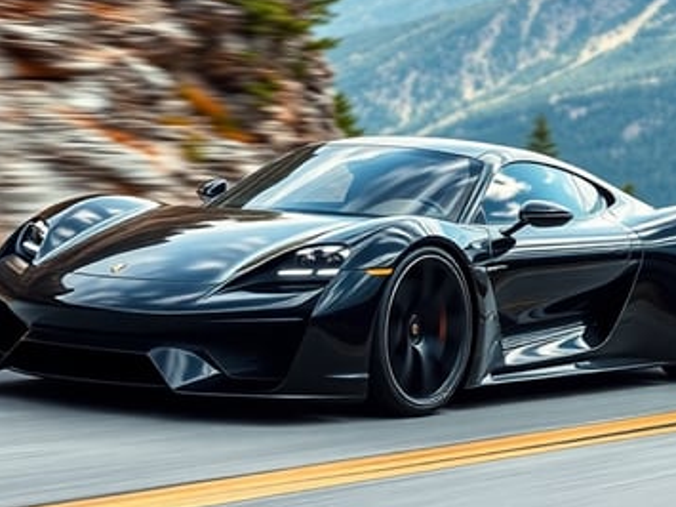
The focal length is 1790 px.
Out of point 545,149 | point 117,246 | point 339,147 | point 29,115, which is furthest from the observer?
point 545,149

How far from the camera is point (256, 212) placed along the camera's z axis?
7.05m

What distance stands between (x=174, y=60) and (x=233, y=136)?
2.30ft

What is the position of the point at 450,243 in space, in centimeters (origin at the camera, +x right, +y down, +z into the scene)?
(42, -4, 672)

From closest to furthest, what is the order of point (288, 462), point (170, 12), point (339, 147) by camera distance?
point (288, 462) → point (339, 147) → point (170, 12)

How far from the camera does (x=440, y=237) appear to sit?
21.9 ft

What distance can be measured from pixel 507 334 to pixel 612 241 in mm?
993

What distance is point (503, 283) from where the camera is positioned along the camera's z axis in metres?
7.06

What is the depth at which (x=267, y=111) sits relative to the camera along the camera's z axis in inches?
552

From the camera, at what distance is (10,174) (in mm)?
10079

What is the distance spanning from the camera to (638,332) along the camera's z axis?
7958 mm

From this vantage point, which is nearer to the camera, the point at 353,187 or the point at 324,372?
the point at 324,372

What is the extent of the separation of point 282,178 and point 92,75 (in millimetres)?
4251

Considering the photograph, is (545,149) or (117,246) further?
(545,149)

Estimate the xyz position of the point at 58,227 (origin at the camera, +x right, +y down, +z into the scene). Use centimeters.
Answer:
(-108, -10, 693)

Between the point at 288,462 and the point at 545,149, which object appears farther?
the point at 545,149

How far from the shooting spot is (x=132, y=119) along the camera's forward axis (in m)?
11.8

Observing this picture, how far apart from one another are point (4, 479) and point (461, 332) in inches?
91.6

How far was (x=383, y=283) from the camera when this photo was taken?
6.37 m

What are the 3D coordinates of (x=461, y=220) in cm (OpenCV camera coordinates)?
(49, -13, 709)

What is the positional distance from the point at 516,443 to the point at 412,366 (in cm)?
60

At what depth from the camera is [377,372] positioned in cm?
637

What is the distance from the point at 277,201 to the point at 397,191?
508mm
